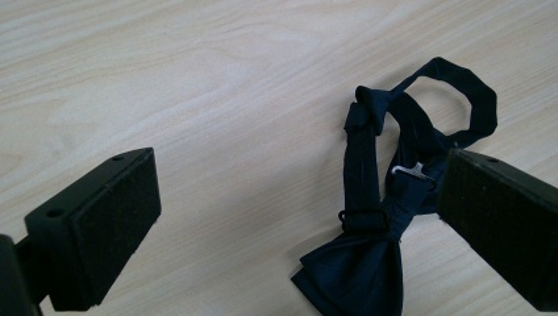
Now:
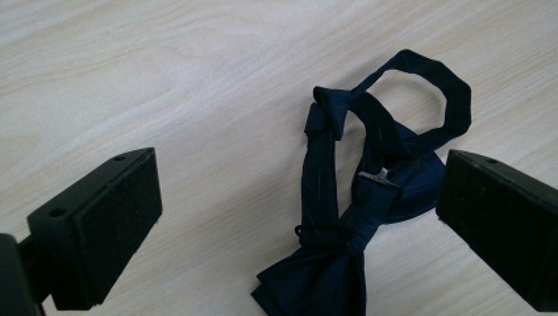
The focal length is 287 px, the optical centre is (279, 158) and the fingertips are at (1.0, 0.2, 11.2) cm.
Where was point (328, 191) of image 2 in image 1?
[371, 179]
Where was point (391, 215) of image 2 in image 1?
[426, 205]
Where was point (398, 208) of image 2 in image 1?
[431, 200]
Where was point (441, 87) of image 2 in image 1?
[467, 93]
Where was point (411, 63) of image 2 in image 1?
[441, 71]
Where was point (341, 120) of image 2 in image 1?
[382, 116]
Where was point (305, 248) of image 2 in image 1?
[347, 233]
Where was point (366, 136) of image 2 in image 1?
[400, 134]
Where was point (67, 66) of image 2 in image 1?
[128, 62]
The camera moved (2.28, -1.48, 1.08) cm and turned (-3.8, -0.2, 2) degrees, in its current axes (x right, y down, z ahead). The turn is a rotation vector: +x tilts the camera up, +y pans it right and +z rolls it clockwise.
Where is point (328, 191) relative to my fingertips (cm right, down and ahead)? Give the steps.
Same point in image 1: (371, 179)
Lens distortion: small
Corrected for the turn = (371, 179) rotated by (3.8, 0.2, -2) degrees = (372, 157)
Parallax in x = 372 − 328 = 44 px
Pixels from centre = 372 − 279 = 93 px
Depth = (focal length × move right − pixels from centre × move ahead) / parallax = (287 × 2.28 − 93 × 1.08) / 44 = (654.36 − 100.44) / 44 = 553.92 / 44 = 12.6 cm
Right of the camera = (x − centre x) × depth / focal length = (328 − 279) × 12.6 / 287 = 2.2 cm
Down from the camera = (y − centre y) × depth / focal length = (191 − 158) × 12.6 / 287 = 1.4 cm
Offset = (right, down, depth) − fingertips = (2.2, 1.4, 12.6) − (1.0, 0.2, 11.2) = (1.2, 1.2, 1.4) cm
Would closing now pinch that exact spot? maybe
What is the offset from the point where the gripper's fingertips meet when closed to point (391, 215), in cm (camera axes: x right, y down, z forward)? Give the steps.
Same point in image 1: (426, 205)
Lens distortion: small
Corrected for the turn = (426, 205) rotated by (3.8, 0.2, -2) degrees = (427, 181)
Parallax in x = 427 − 391 = 36 px
Pixels from centre = 427 − 279 = 148 px
Depth = (focal length × move right − pixels from centre × move ahead) / parallax = (287 × 2.28 − 148 × 1.08) / 36 = (654.36 − 159.84) / 36 = 494.52 / 36 = 13.7 cm
Right of the camera = (x − centre x) × depth / focal length = (391 − 279) × 13.7 / 287 = 5.3 cm
Down from the camera = (y − centre y) × depth / focal length = (215 − 158) × 13.7 / 287 = 2.7 cm
Offset = (right, down, depth) − fingertips = (5.3, 2.7, 13.7) − (1.0, 0.2, 11.2) = (4.3, 2.5, 2.5) cm
Would closing now pinch that exact spot? no
